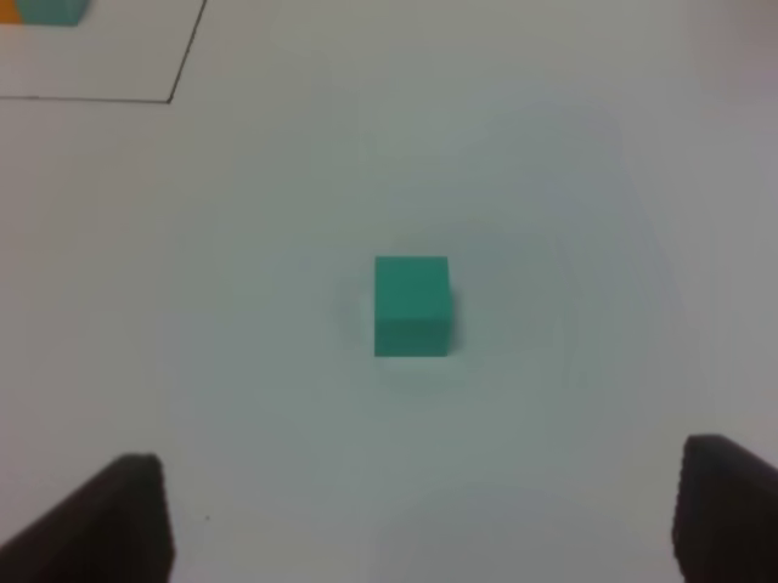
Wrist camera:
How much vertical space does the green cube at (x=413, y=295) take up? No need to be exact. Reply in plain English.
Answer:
It stands 35 mm high.
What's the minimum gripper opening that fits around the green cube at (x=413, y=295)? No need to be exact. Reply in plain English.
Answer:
Just about 40 mm.
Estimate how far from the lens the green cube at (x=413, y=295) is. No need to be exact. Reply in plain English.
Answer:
Looks like 389 mm.
